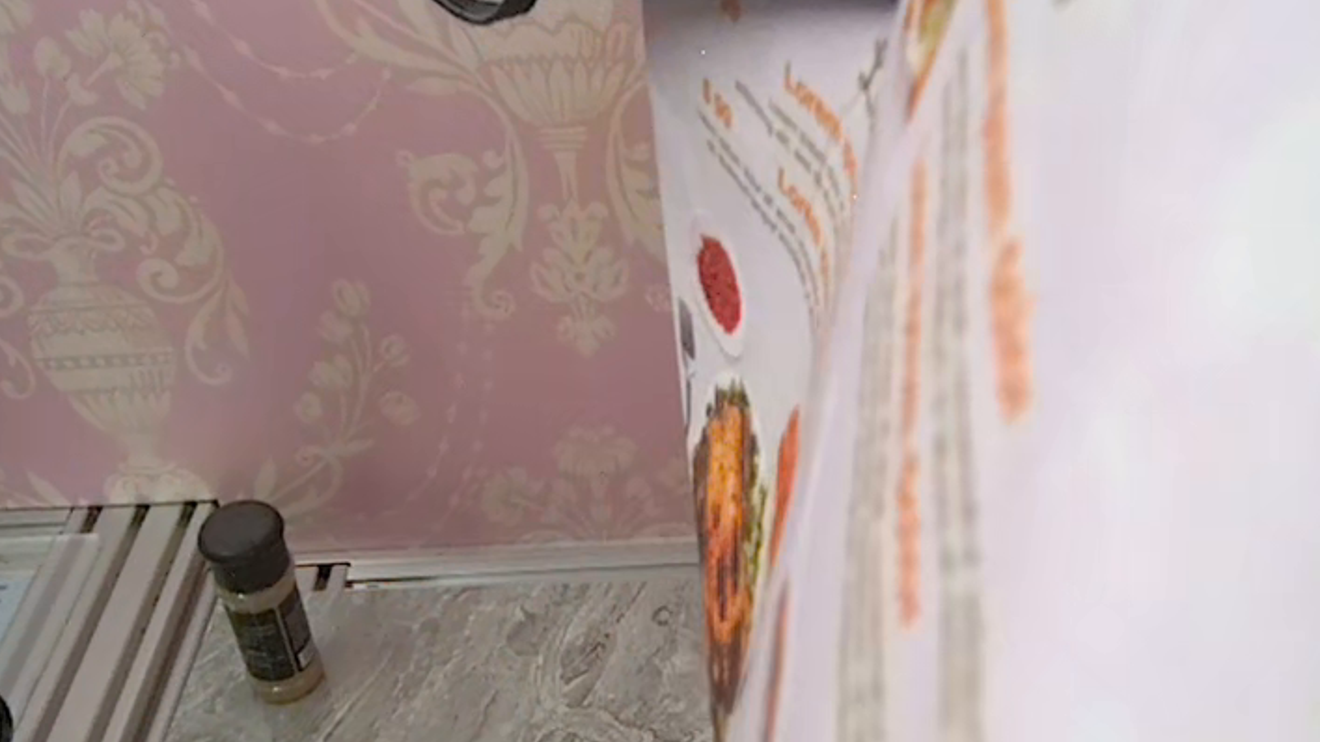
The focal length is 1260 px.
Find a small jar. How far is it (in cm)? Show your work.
Location: (247, 541)
Edge pixels: (232, 502), (287, 702)
Apparent size = sqrt((287 - 232)^2 + (702 - 502)^2) = 207 px
Physical size ≈ 11.1 cm
Depth = focal length * physical size / apparent size = 1260 * 11.1 / 207 = 67.6 cm
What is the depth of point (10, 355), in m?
0.744
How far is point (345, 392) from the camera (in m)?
0.765
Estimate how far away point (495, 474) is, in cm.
80.4
